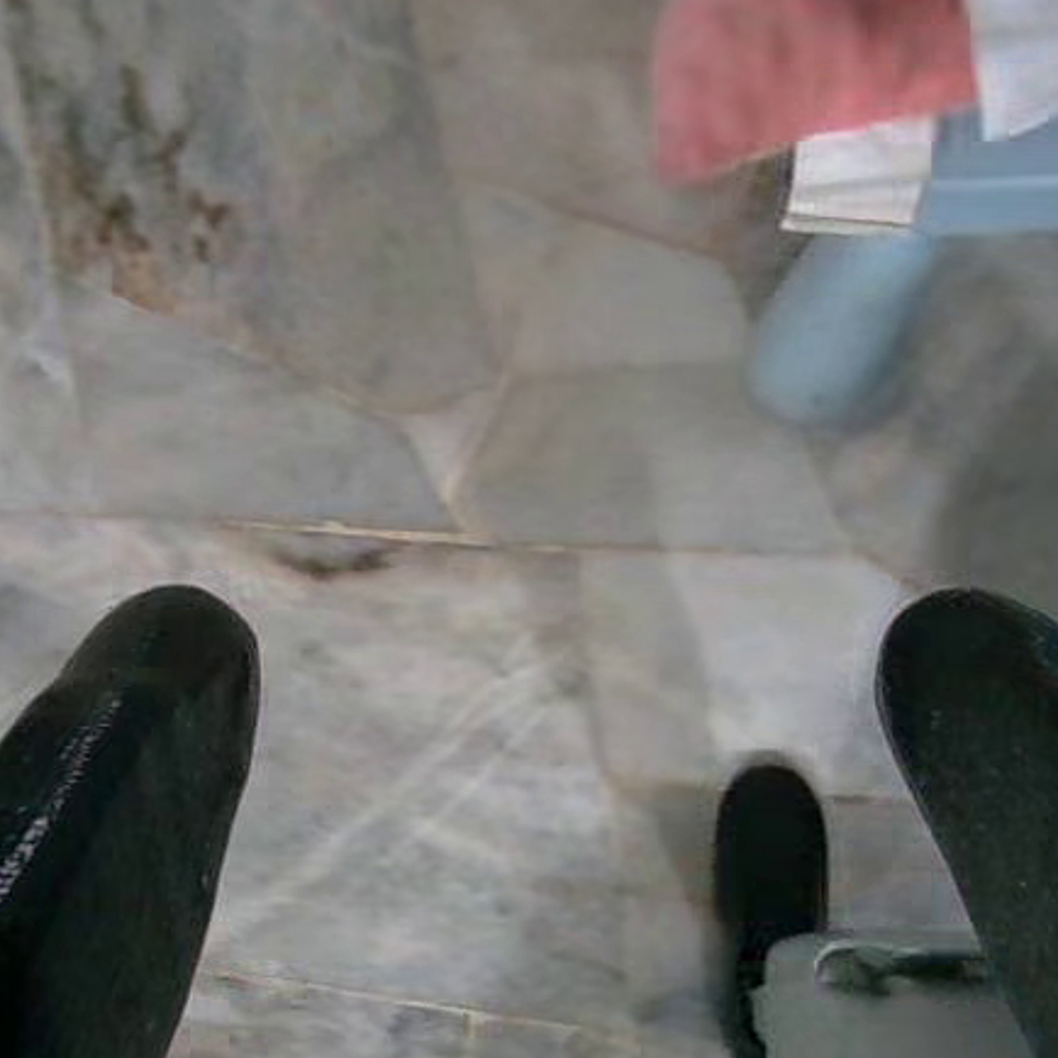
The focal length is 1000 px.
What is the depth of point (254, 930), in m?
0.709
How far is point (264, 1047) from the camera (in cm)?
70.2
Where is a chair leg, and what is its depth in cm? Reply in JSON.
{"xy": [830, 325], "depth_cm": 53.7}
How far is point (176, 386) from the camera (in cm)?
75.7
